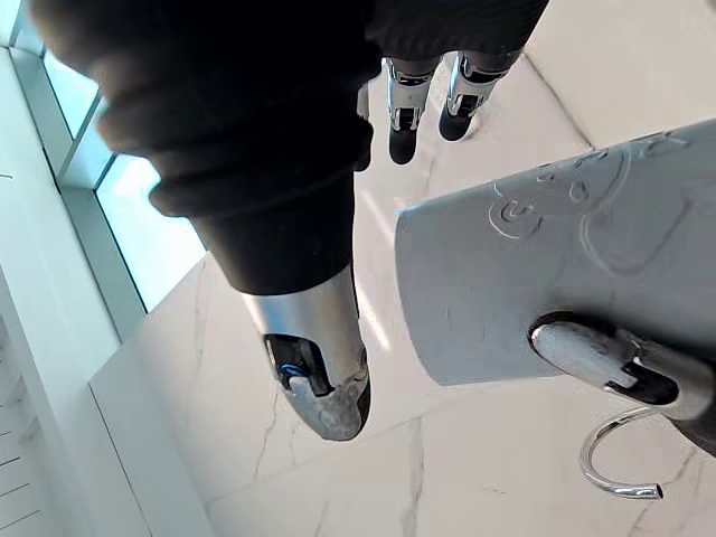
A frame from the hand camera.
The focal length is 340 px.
Determine the additional camera distance of point column 328, row 500 over point column 168, row 199.
Approx. 0.795 m.

How far off is point column 545, row 335 from whoever took this picture?
Approx. 0.081 m.

Which sits in front relative to the camera, point column 125, row 137 or point column 341, row 508?
Point column 125, row 137.

Find out if point column 232, row 149 is farther than 0.09 m from the camera
True or false?
False.

Distance of point column 655, row 257 from the lens?
Approx. 0.078 m.

